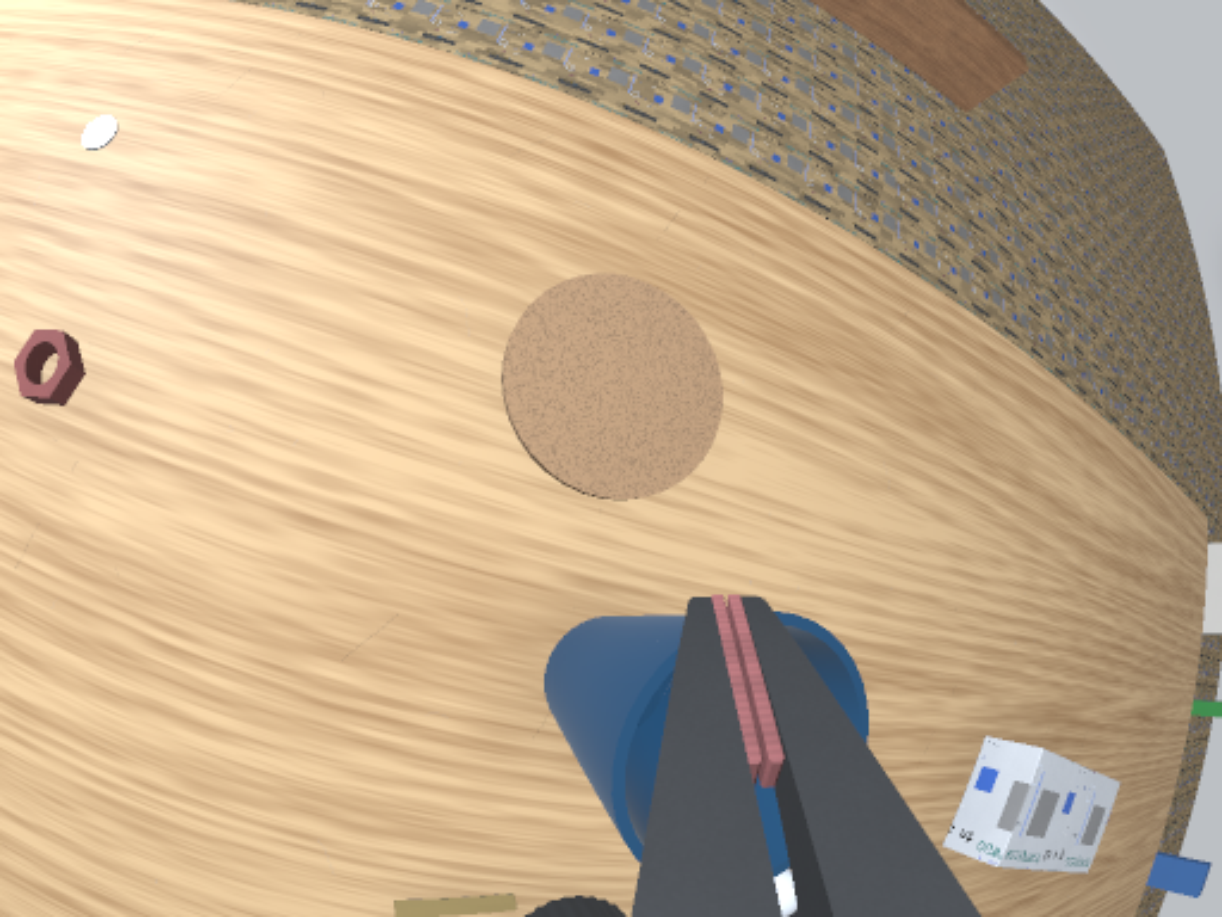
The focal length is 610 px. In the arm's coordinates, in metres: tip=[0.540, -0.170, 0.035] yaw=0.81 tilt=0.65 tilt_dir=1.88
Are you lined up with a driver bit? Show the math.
Driver bit: pixel (454, 906)
Spot straight below the gripper: (542, 576)
Error right in the image ≈ -0.036 m
Error up in the image ≈ -0.131 m
Image right, in the arm's axes = (cos(yaw), sin(yaw)) = (cos(0.81), sin(0.81)) = (0.689, 0.724)
Image up, in the arm's axes = (-sin(yaw), cos(yaw)) = (-0.724, 0.689)
Move = error right × image right + error up × image up = -0.036 × (0.689, 0.724) + (-0.131) × (-0.724, 0.689) = (0.070, -0.116) m
Target = tip + move = (0.540, -0.170) + (0.070, -0.116) = (0.610, -0.286) m
Distance to move = √(0.070² + (-0.116)²) = 0.135 m
Lined up (within 0.02 m)? 0.135 ≥ 0.02, so no
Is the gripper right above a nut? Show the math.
Nut: pixel (36, 361)
Spot straight below the gripper: (542, 576)
Error right in the image ≈ -0.209 m
Error up in the image ≈ 0.067 m
Image right, in the arm's axes = (cos(yaw), sin(yaw)) = (cos(0.81), sin(0.81)) = (0.689, 0.724)
Image up, in the arm's axes = (-sin(yaw), cos(yaw)) = (-0.724, 0.689)
Move = error right × image right + error up × image up = -0.209 × (0.689, 0.724) + 0.067 × (-0.724, 0.689) = (-0.193, -0.105) m
Target = tip + move = (0.540, -0.170) + (-0.193, -0.105) = (0.347, -0.275) m
Distance to move = √((-0.193)² + (-0.105)²) = 0.220 m
Lined up (within 0.02 m)? 0.220 ≥ 0.02, so no
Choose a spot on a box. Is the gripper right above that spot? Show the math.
Box: pixel (1032, 810)
Spot straight below the gripper: (542, 576)
Error right in the image ≈ 0.269 m
Error up in the image ≈ -0.146 m
Image right, in the arm's axes = (cos(yaw), sin(yaw)) = (cos(0.81), sin(0.81)) = (0.689, 0.724)
Image up, in the arm's axes = (-sin(yaw), cos(yaw)) = (-0.724, 0.689)
Move = error right × image right + error up × image up = 0.269 × (0.689, 0.724) + (-0.146) × (-0.724, 0.689) = (0.291, 0.094) m
Target = tip + move = (0.540, -0.170) + (0.291, 0.094) = (0.831, -0.076) m
Distance to move = √(0.291² + 0.094²) = 0.306 m
Lined up (within 0.02 m)? 0.306 ≥ 0.02, so no
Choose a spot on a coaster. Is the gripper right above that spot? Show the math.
Coaster: pixel (612, 388)
Spot straight below the gripper: (542, 576)
Error right in the image ≈ 0.025 m
Error up in the image ≈ 0.074 m
Image right, in the arm's axes = (cos(yaw), sin(yaw)) = (cos(0.81), sin(0.81)) = (0.689, 0.724)
Image up, in the arm's axes = (-sin(yaw), cos(yaw)) = (-0.724, 0.689)
Move = error right × image right + error up × image up = 0.025 × (0.689, 0.724) + 0.074 × (-0.724, 0.689) = (-0.036, 0.069) m
Target = tip + move = (0.540, -0.170) + (-0.036, 0.069) = (0.504, -0.101) m
Distance to move = √((-0.036)² + 0.069²) = 0.078 m
Lined up (within 0.02 m)? 0.078 ≥ 0.02, so no
